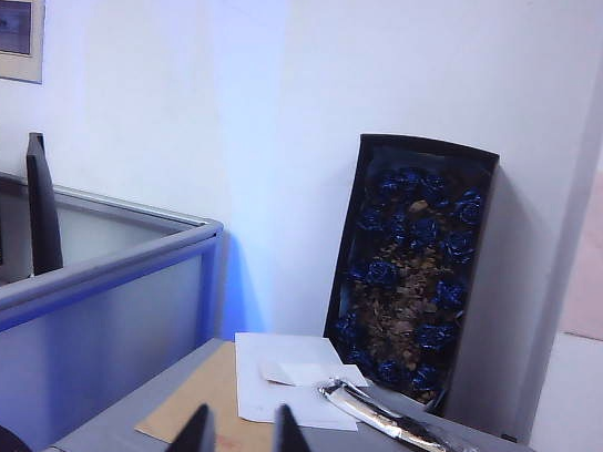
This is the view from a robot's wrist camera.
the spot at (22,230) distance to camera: 1242 mm.
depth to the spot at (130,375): 847 mm.
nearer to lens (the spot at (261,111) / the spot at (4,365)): The spot at (4,365).
